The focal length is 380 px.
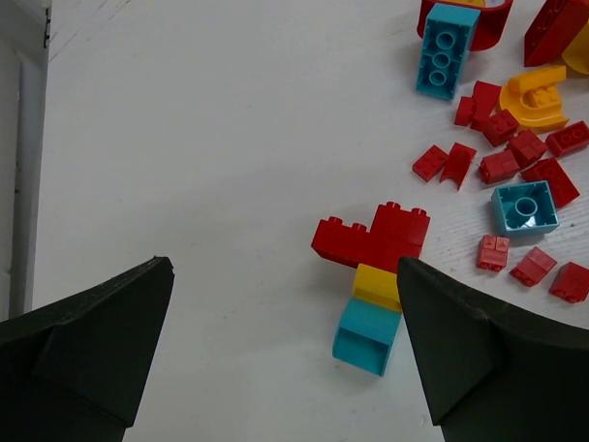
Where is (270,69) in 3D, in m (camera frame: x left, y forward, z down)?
(0.023, 0.367, -0.147)

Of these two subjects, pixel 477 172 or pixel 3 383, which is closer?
pixel 3 383

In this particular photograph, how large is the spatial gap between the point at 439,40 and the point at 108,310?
0.274 m

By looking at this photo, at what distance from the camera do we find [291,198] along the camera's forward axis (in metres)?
0.319

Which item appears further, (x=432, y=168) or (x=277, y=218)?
(x=277, y=218)

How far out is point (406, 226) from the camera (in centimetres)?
22.2

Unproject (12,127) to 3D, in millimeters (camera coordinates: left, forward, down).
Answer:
(400, 534, -132)

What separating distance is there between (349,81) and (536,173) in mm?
169

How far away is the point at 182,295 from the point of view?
319 mm

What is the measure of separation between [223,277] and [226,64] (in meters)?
0.218

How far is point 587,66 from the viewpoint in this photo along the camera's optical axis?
270 millimetres

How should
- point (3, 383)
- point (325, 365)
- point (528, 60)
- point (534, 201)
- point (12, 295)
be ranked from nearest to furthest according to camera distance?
point (3, 383)
point (534, 201)
point (325, 365)
point (528, 60)
point (12, 295)

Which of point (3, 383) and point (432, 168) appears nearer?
point (3, 383)

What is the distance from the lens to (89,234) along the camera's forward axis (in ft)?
1.210

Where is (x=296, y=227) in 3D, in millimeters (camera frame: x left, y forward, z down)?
(-2, 309, 5)

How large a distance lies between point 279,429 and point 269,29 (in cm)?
36.1

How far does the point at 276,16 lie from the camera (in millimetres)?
386

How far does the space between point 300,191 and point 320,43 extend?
0.152 m

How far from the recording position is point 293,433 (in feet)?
0.860

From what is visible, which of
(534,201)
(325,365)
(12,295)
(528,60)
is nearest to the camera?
(534,201)

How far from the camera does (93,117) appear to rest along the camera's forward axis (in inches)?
16.44

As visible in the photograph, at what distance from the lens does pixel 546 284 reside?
24.7 cm

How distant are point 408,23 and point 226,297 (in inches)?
11.35
